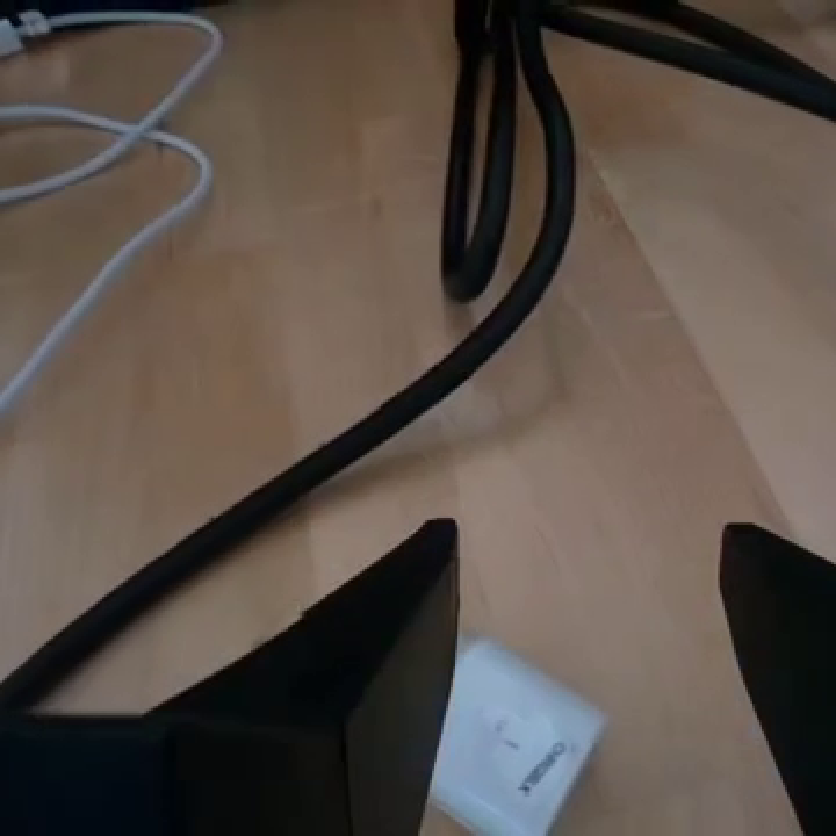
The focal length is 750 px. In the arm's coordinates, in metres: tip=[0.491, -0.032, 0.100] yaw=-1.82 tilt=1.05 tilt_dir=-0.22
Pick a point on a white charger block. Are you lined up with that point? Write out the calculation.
White charger block: pixel (516, 741)
Where the gripper would land if lowered straight down: (580, 700)
Gap right in the image: about -0.013 m
Gap up in the image: about -0.009 m
Image right, in the arm's axes = (cos(yaw), sin(yaw)) = (cos(-1.82), sin(-1.82)) = (-0.247, -0.969)
Image up, in the arm's axes = (-sin(yaw), cos(yaw)) = (0.969, -0.247)
Move = gap right * image right + gap up * image up = -0.013 * (-0.247, -0.969) + (-0.009) * (0.969, -0.247) = (-0.006, 0.015) m
Goal = tip + move = (0.491, -0.032) + (-0.006, 0.015) = (0.485, -0.017) m
Length of the move = sqrt((-0.006)^2 + 0.015^2) = 0.016 m
Lined up (within 0.02 m)? 0.016 < 0.02, so yes
